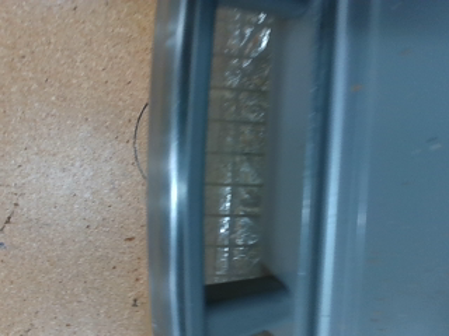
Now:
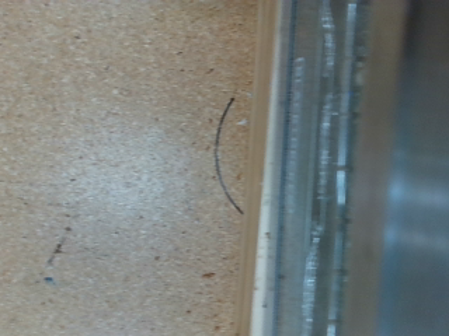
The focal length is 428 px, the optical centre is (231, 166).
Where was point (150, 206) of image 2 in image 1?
[82, 186]
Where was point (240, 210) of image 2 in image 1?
hidden
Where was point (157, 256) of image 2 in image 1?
[88, 225]
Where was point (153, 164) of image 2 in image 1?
[84, 153]
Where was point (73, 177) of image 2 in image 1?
[20, 163]
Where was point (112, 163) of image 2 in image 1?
[51, 152]
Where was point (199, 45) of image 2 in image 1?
[119, 63]
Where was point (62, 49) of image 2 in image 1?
[11, 66]
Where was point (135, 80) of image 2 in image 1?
[69, 89]
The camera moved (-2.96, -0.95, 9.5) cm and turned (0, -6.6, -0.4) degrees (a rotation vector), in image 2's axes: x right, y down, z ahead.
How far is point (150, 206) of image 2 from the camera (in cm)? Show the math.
In image 1: (82, 186)
Lens distortion: small
With the camera's turn undone = (82, 186) rotated by (0, 6.6, 0.4) degrees = (135, 185)
Parallax in y = 185 − 206 = -21 px
Pixels from centre = 185 − 166 = 19 px
Depth = (focal length × move down − pixels from centre × move ahead) ÷ parallax = (428 × (-0.95) − 19 × 9.5) ÷ (-21) = (-406.6 − 180.5) ÷ (-21) = -587.1 ÷ (-21) = 28.0 cm
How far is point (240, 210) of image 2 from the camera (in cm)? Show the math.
In image 1: hidden, so can't triangulate
Depth by eye ≈ 28.1 cm
